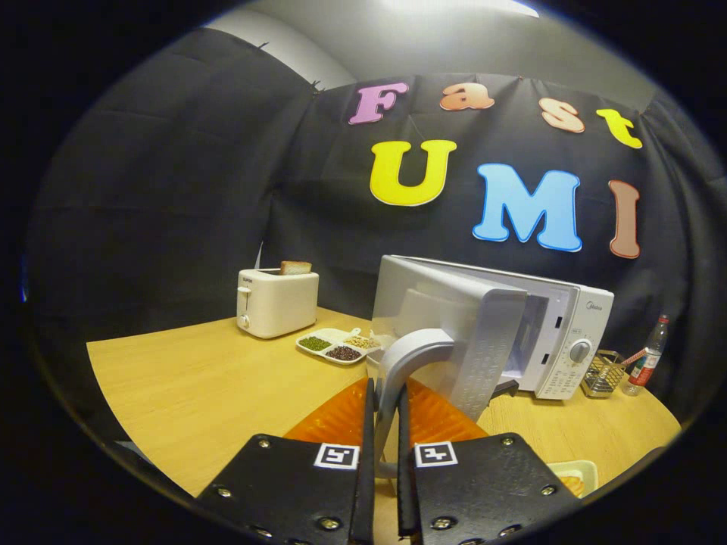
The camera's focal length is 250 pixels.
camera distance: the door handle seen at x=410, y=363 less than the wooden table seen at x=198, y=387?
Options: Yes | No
Yes
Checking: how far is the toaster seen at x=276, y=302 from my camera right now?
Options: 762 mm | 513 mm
513 mm
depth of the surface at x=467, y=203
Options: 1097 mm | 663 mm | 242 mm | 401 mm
663 mm
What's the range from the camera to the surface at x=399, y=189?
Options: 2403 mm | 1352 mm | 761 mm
761 mm
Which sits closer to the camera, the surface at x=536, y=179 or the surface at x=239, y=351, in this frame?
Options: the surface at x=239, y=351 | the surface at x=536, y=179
the surface at x=239, y=351
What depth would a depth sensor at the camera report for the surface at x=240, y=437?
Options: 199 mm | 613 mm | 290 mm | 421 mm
199 mm
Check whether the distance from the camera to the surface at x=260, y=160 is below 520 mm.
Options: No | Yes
No
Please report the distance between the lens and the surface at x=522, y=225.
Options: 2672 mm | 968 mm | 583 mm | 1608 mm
583 mm
